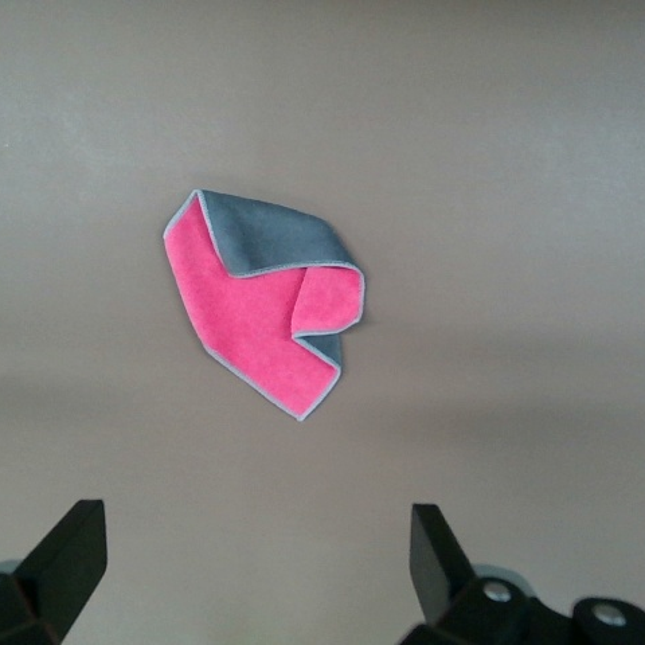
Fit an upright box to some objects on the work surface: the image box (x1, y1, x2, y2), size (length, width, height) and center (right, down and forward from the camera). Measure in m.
- pink and gray cloth: [164, 191, 364, 421]; [0.238, 0.185, 0.023]; [-0.061, -0.031, 0.544] m

